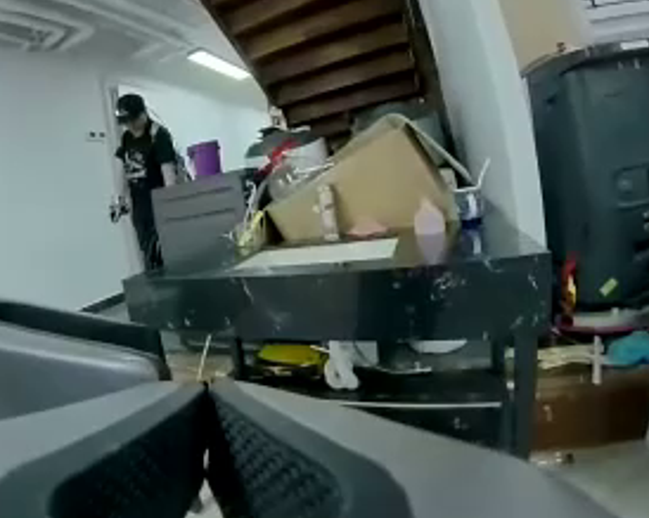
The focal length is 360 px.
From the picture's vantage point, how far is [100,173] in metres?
2.552

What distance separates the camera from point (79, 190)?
235.7 cm

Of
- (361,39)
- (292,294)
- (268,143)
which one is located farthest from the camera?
(361,39)

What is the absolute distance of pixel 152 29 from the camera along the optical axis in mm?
2458

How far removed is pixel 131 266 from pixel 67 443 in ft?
10.600

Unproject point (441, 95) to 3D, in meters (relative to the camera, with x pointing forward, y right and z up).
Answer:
(2.892, 1.038, 1.325)

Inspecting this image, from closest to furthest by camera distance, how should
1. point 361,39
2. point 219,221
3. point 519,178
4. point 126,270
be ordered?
point 519,178, point 219,221, point 361,39, point 126,270

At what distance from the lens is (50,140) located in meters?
2.093

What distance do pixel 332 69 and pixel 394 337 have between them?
2725 mm

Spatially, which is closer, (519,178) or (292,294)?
(292,294)

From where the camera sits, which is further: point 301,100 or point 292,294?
point 301,100

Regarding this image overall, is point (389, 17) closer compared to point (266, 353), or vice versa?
point (266, 353)

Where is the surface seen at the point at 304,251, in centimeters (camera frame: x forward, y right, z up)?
(102.0, -5.5, 1.9)

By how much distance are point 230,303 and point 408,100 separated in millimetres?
2781

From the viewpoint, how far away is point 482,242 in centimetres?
78.0

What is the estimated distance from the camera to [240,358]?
141.5 cm

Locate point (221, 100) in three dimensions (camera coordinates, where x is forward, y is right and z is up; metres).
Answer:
(4.144, -1.246, 2.030)

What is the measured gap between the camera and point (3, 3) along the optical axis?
1.305 meters

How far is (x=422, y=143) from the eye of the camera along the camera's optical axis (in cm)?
113.9

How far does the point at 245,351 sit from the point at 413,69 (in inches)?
99.62

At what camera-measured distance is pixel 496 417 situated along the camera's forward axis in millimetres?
978

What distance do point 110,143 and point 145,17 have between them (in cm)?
114.7

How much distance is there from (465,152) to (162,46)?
2907mm
